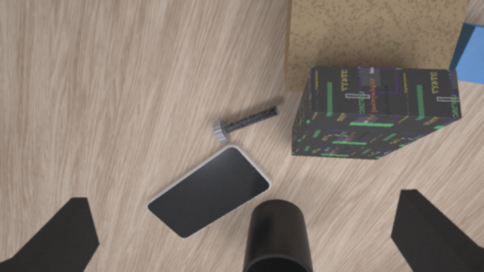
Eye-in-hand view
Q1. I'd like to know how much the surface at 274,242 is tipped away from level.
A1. 89 deg

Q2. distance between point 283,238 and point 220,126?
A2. 12.8 cm

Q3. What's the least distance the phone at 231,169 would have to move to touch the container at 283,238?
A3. 1.4 cm

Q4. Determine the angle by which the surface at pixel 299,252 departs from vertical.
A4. 1 deg

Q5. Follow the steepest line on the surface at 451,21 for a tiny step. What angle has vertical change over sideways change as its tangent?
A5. 0 deg

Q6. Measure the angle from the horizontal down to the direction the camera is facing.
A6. 62 deg

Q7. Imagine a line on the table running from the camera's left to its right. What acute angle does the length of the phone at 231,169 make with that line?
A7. 40 deg

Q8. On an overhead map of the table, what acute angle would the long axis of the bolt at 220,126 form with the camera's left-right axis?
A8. 25 deg

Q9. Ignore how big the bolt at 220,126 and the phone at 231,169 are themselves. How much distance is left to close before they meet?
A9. 0.9 cm

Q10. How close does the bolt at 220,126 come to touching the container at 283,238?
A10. 9.6 cm

